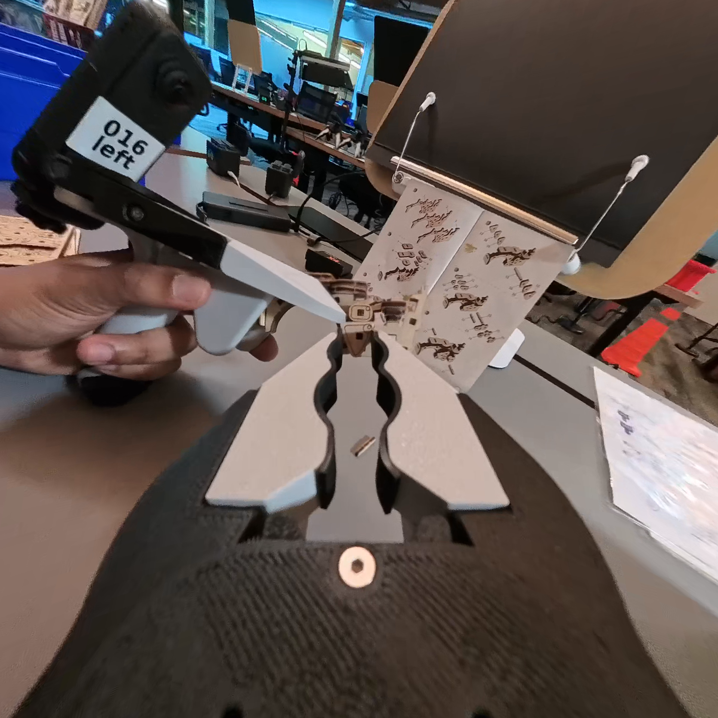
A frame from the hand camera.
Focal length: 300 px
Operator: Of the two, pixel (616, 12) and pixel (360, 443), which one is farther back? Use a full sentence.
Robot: Given pixel (616, 12) and pixel (360, 443), the farther one from the lens is pixel (616, 12).
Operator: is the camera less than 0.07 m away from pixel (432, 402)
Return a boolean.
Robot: false
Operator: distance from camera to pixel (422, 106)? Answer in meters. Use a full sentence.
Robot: Pixel (422, 106) is at a depth of 0.321 m.
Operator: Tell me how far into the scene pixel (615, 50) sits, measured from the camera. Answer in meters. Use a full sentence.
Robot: The z-distance from the camera to pixel (615, 50) is 0.264 m.
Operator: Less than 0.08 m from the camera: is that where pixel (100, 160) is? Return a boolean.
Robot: false
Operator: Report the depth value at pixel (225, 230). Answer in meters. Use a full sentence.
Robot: Along the camera's viewing axis, pixel (225, 230) is 0.433 m out.
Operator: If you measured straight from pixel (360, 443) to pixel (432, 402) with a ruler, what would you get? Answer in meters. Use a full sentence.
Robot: Measured point to point, pixel (360, 443) and pixel (432, 402) are 0.138 m apart.
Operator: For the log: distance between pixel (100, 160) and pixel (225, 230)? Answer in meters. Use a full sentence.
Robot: The 3D distance between pixel (100, 160) and pixel (225, 230) comes to 0.283 m.
